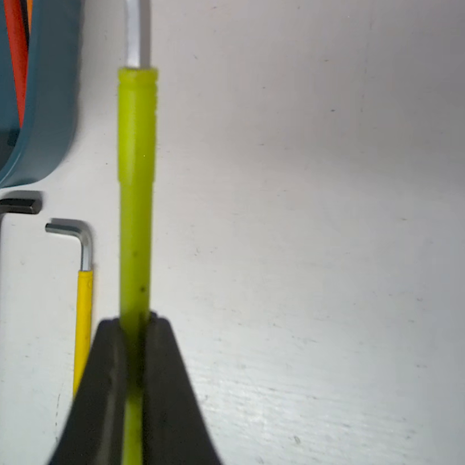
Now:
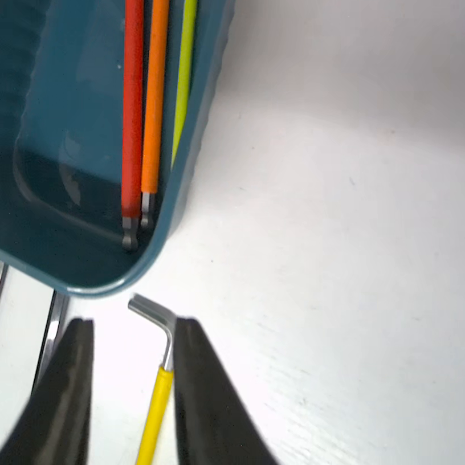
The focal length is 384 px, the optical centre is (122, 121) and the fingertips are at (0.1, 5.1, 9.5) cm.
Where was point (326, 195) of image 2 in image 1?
[178, 75]
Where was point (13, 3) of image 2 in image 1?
out of view
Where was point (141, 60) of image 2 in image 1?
[21, 20]
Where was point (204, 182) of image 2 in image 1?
[89, 100]
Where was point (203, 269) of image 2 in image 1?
[100, 173]
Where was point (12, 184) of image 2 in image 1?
out of view
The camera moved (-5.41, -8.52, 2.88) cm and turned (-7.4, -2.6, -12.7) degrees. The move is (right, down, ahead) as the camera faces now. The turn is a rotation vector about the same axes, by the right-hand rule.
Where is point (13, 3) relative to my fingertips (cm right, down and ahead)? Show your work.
Match in image 1: out of view, so can't triangulate
Depth ≈ 27.4 cm
Right of the camera ≈ -7.8 cm
Down from the camera ≈ -7.8 cm
Offset = (right, down, depth) − fingertips = (-7.8, -7.8, 27.4) − (0.1, 5.1, 9.5) = (-7.9, -12.9, 17.9) cm
Between the fingers? no
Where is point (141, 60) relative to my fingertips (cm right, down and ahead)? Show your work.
Match in image 1: (21, 20)
Lens distortion: small
With the camera's turn undone = (21, 20) rotated by (7.4, 2.6, 12.7) degrees = (66, -53)
Parallax in y = -53 − 60 = -113 px
Pixels from centre = -53 − 121 = -174 px
Depth = (focal length × move down − pixels from centre × move ahead) / parallax = (384 × (-8.52) − (-174) × 2.88) / (-113) = (-3271.68 − (-501.12)) / (-113) = -2770.56 / (-113) = 24.5 cm
Right of the camera ≈ 1.2 cm
Down from the camera ≈ -3.6 cm
Offset = (right, down, depth) − fingertips = (1.2, -3.6, 24.5) − (0.1, 5.1, 9.5) = (1.1, -8.7, 15.0) cm
Between the fingers? no
